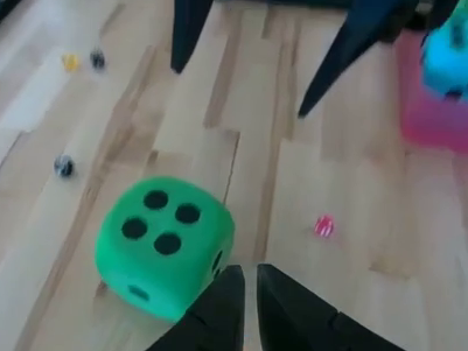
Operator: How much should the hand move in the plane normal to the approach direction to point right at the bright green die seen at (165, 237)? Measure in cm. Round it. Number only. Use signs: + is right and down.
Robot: [-4, 4]
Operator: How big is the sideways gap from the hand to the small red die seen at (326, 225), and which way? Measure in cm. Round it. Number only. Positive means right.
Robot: 9
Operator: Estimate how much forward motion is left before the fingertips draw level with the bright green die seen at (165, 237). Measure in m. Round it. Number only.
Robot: 0.13
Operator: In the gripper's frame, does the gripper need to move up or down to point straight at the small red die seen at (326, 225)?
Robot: down
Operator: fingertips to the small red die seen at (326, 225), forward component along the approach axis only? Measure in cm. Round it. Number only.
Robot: 22
